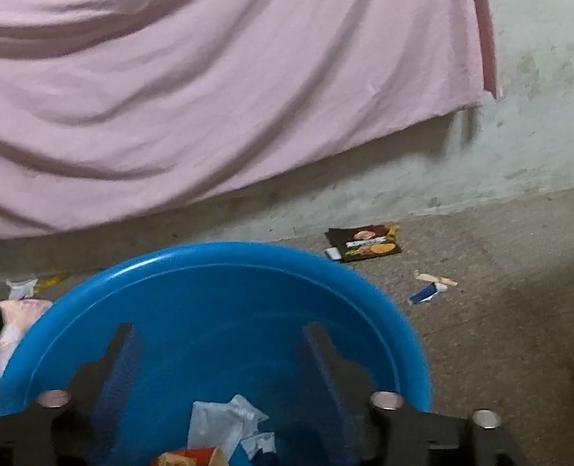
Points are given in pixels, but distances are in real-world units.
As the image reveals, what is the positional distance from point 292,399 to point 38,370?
10.32 inches

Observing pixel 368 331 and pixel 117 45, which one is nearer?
pixel 368 331

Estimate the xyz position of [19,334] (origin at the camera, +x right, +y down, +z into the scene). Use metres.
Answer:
(-0.187, 0.074, 0.196)

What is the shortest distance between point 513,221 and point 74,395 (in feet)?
4.331

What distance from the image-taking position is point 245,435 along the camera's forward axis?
0.369 meters

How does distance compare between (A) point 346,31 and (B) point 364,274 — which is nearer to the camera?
(A) point 346,31

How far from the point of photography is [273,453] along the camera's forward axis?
36.7cm

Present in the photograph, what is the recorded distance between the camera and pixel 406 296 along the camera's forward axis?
0.860m

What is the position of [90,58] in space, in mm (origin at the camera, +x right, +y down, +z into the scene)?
(-444, -423, 685)

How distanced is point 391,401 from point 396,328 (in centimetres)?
15.2

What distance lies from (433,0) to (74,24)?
877 mm

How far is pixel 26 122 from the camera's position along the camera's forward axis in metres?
0.683

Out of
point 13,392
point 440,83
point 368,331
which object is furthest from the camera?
point 440,83

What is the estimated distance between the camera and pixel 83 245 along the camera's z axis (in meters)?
0.992

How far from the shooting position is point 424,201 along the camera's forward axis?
3.671ft

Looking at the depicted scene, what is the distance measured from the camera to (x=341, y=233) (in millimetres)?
1106

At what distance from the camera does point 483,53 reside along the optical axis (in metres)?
0.776

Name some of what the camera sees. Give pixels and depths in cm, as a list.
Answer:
- blue plastic basin [160, 278]: 28.7 cm
- black snack bag [364, 244]: 105.1 cm
- blue-white wrapper [431, 287]: 87.8 cm
